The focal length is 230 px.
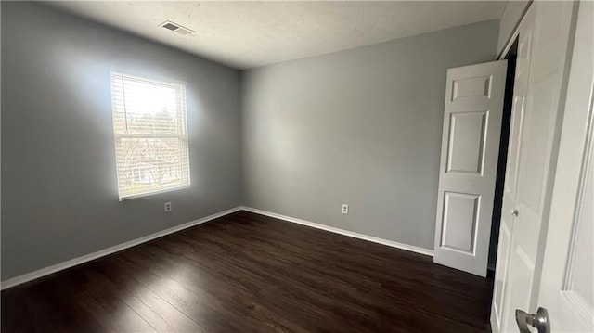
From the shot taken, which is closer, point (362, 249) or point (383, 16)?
point (383, 16)

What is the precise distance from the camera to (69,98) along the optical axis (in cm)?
231

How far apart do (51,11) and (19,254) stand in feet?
7.41

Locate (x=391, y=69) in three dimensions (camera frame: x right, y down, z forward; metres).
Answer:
(1.13, -1.17, 2.82)

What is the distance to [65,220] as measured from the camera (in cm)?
238

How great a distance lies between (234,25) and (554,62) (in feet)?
8.37

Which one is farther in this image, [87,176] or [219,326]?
[87,176]

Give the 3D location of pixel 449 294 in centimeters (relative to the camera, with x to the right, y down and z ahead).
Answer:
(133, 112, 204)

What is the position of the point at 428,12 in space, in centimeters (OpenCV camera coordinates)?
(122, -144, 218)

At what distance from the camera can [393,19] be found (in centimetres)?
231

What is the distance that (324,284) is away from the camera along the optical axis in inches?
86.3

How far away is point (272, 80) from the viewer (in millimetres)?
3801

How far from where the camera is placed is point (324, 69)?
3.29 m

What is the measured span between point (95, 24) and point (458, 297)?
14.4ft

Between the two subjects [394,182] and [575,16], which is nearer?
[575,16]

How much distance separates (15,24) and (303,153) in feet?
10.3

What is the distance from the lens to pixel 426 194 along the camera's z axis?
273cm

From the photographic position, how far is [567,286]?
492 mm

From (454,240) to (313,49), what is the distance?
2.82 meters

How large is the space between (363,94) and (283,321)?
263 centimetres

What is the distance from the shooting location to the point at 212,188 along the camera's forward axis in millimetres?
3852

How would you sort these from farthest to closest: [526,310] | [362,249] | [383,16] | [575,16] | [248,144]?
[248,144], [362,249], [383,16], [526,310], [575,16]

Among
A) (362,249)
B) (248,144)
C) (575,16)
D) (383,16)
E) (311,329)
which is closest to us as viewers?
(575,16)
